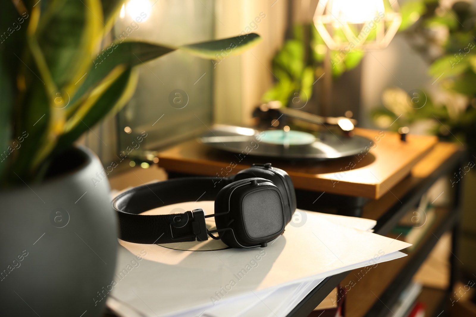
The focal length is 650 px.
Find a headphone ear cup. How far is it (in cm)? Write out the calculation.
Location: (224, 209)
Endpoints: (224, 242), (229, 184)
Apparent size = √((229 - 224)² + (242 - 184)²) = 58 px
Actual size ≈ 6.7 cm
Distance from the camera = focal length × actual size / apparent size = 650 × 6.7 / 58 = 75.1 cm
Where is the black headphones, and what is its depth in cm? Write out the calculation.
Location: (233, 216)
Endpoints: (119, 217), (295, 201)
Apparent size = √((295 - 119)² + (217 - 201)²) = 177 px
Actual size ≈ 20.2 cm
Distance from the camera = focal length × actual size / apparent size = 650 × 20.2 / 177 = 74.2 cm
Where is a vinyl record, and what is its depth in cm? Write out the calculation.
Location: (284, 143)
Endpoints: (198, 138), (368, 146)
Apparent size = √((368 - 198)² + (146 - 138)²) = 170 px
Actual size ≈ 27.6 cm
Distance from the camera = focal length × actual size / apparent size = 650 × 27.6 / 170 = 105.5 cm
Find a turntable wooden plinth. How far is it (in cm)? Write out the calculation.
Location: (315, 173)
Endpoints: (160, 164), (444, 159)
Apparent size = √((444 - 160)² + (164 - 159)²) = 284 px
Actual size ≈ 43.1 cm
Distance from the camera = focal length × actual size / apparent size = 650 × 43.1 / 284 = 98.6 cm
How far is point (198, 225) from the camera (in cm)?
73.6
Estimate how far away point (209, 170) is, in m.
0.99
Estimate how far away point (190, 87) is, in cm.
136.1
